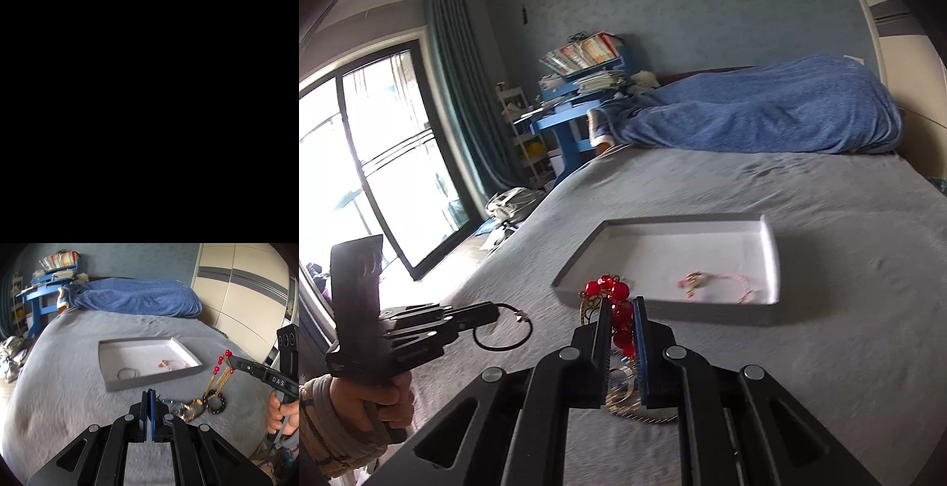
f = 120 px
[INFO] closest to lens, the spot at pixel (105, 324) or the blue blanket at pixel (134, 297): The spot at pixel (105, 324).
[INFO] the spot at pixel (164, 365) observed depth: 0.346 m.
[INFO] the spot at pixel (126, 362) or the shallow grey tray at pixel (149, 377) in front: The shallow grey tray at pixel (149, 377).
[INFO] camera depth of the spot at pixel (92, 357): 0.330 m.
[INFO] the spot at pixel (68, 303) range from camera: 0.643 m.
[INFO] the spot at pixel (217, 287) observed depth: 1.179 m.
[INFO] the spot at pixel (101, 326) depth value: 0.528 m.
